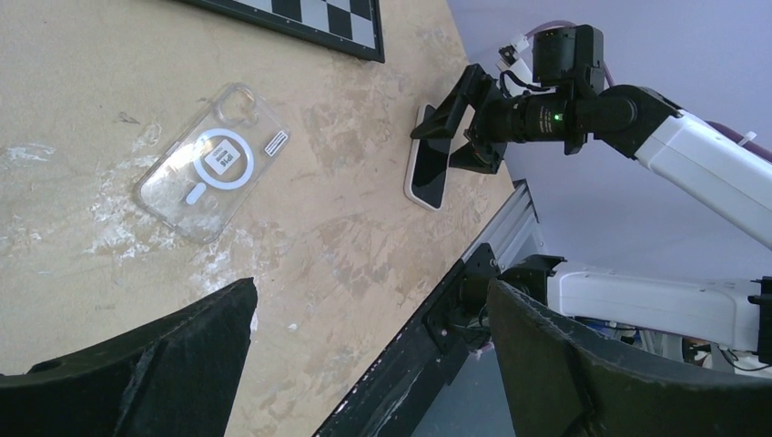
Sideways, where's the translucent phone case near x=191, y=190 compared to the fingertips?
a: 6.6 inches to the left b: 6.6 inches to the right
=> a
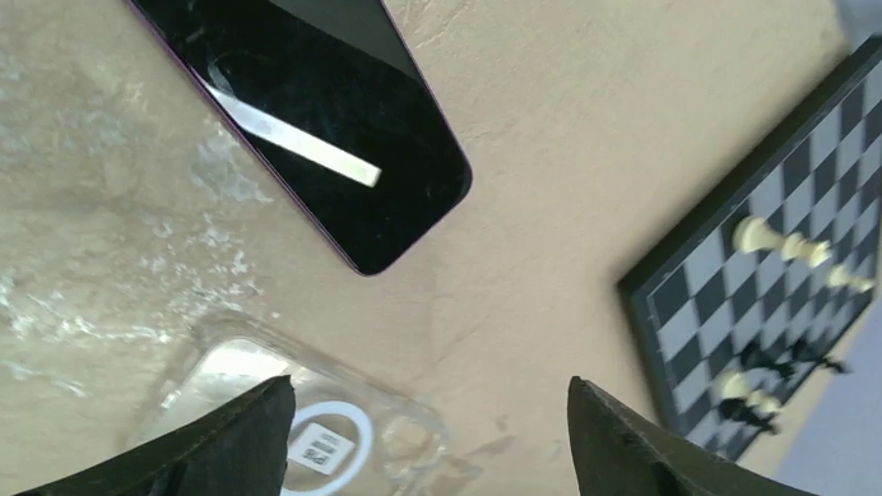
Sideways, where's the translucent phone case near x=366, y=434 compared to the fingertips?
a: 1.5 inches to the left b: 1.5 inches to the right
=> a
